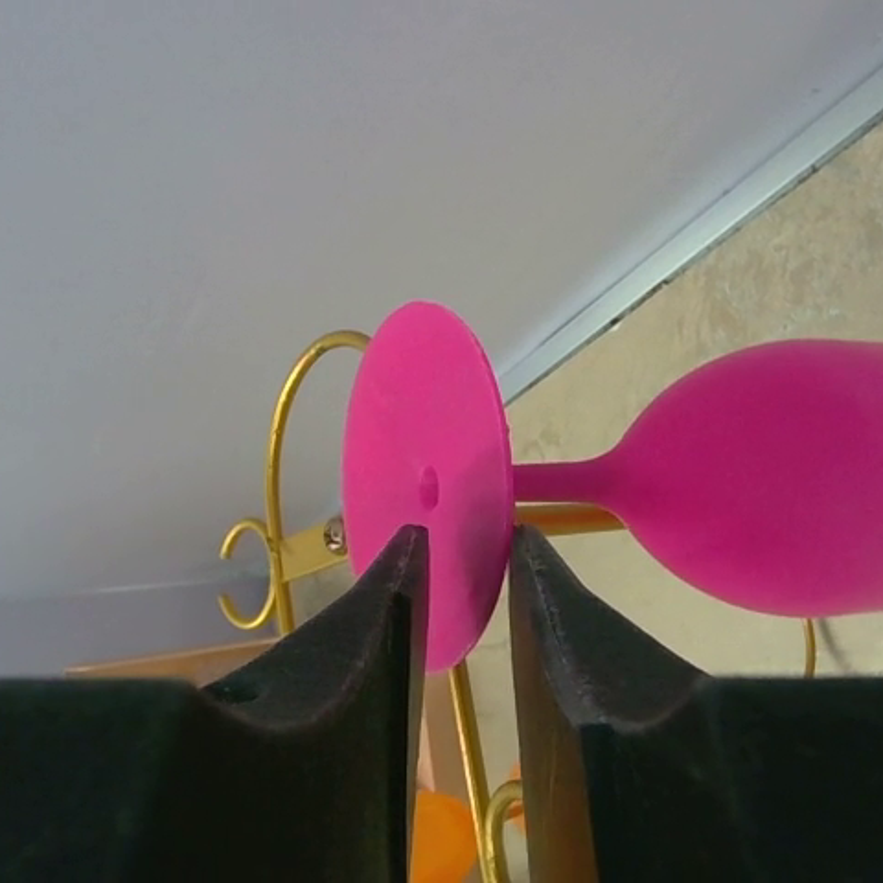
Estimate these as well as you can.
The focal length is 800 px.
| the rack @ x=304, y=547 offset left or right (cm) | 4.5 to the left |
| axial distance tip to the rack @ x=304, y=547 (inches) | 1.4 |
